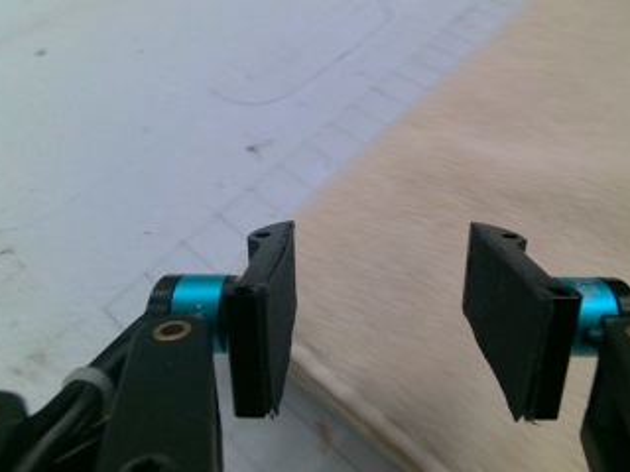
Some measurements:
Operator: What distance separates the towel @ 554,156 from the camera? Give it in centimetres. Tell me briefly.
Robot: The towel @ 554,156 is at a depth of 21.1 centimetres.
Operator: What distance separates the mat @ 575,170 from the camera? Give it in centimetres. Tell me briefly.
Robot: The mat @ 575,170 is at a depth of 20.5 centimetres.
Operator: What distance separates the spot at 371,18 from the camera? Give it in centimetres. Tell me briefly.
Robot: The spot at 371,18 is at a depth of 29.3 centimetres.
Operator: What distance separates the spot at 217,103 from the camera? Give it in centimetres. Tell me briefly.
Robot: The spot at 217,103 is at a depth of 23.4 centimetres.
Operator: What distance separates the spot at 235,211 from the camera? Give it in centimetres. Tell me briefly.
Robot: The spot at 235,211 is at a depth of 19.3 centimetres.
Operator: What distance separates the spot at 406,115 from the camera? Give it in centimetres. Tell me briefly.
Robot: The spot at 406,115 is at a depth of 22.9 centimetres.
